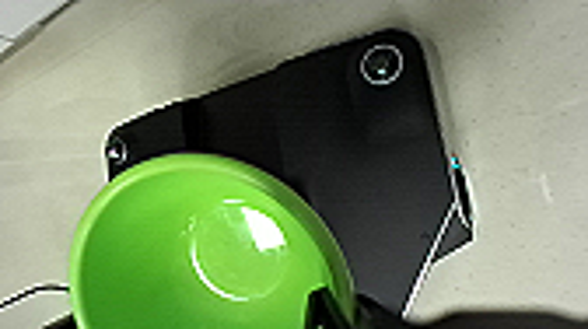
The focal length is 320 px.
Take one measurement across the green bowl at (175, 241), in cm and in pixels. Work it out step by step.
Physical size ≈ 12.0 cm
Edges: (75, 241), (330, 241)
Apparent size = 330 − 75 = 255 px
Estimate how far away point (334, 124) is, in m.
0.45
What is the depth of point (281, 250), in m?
0.17
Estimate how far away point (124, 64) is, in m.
1.01
